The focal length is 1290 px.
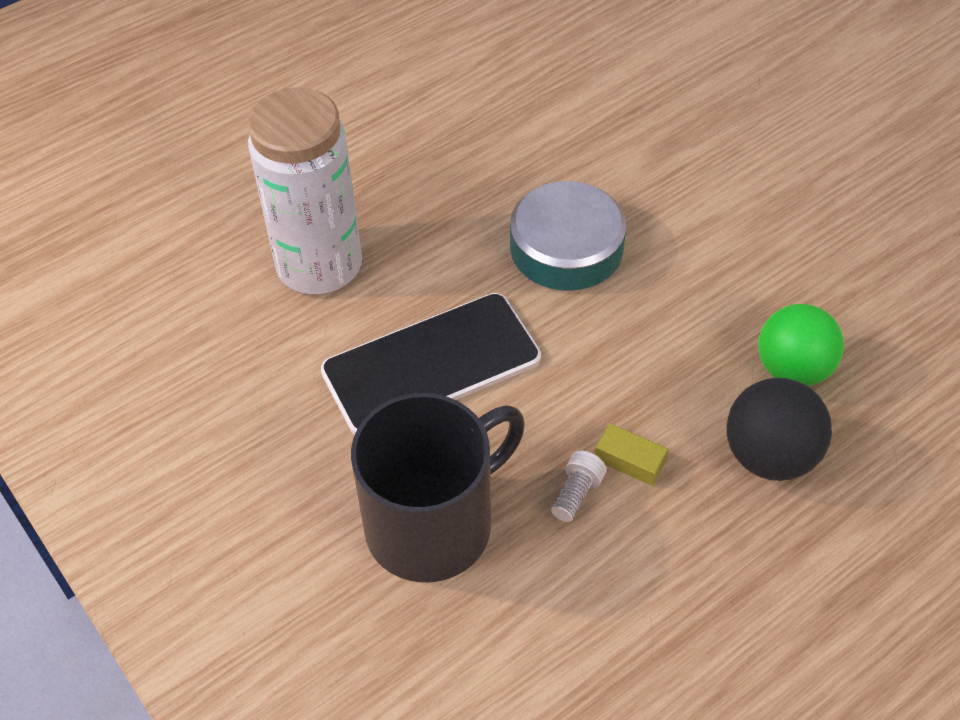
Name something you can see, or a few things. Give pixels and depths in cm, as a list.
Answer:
- ball [801, 344]: 85.3 cm
- phone [433, 358]: 90.4 cm

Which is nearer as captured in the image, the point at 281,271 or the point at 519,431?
the point at 519,431

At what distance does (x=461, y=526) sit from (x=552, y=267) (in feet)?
0.773

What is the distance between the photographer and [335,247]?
909 mm

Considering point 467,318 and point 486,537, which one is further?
point 467,318

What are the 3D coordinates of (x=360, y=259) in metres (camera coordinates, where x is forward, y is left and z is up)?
(0.953, 0.088, 0.074)

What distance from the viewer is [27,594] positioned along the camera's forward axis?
1.834 meters

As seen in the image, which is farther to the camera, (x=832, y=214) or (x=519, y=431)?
(x=832, y=214)

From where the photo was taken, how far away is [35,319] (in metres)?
0.939

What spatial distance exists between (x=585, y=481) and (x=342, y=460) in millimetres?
164

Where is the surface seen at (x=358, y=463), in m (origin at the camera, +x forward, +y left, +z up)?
(0.776, 0.073, -0.062)

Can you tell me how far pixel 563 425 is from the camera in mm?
879

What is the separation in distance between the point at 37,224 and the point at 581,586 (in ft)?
1.669

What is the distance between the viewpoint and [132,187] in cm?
101.5

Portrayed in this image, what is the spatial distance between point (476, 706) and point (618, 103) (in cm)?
52.6

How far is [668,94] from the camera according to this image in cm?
106.9

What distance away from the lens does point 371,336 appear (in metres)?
0.926

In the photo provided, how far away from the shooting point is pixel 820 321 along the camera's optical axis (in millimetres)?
858
